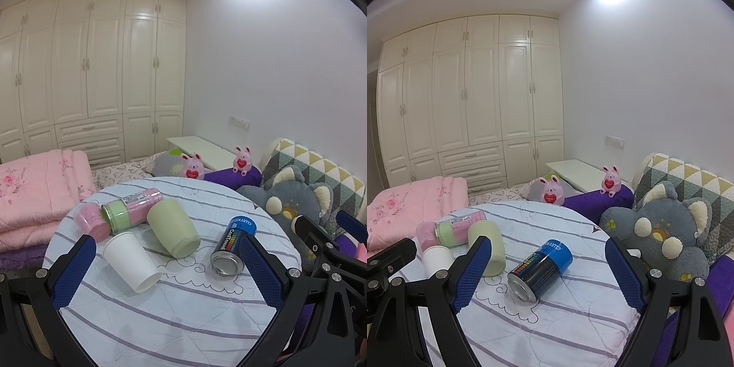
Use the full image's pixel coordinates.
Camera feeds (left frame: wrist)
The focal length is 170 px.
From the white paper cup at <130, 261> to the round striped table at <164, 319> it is eleven centimetres.
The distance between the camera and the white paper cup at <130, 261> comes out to twenty-three centimetres.
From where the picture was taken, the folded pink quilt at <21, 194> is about sixty-two centimetres away.
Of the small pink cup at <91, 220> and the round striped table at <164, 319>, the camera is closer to the round striped table.
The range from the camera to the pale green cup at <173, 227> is thirty-one centimetres.
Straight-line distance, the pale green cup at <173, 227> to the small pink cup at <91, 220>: sixteen centimetres.
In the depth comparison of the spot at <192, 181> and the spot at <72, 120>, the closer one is the spot at <192, 181>.
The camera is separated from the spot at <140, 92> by one hundred seventy-four centimetres.
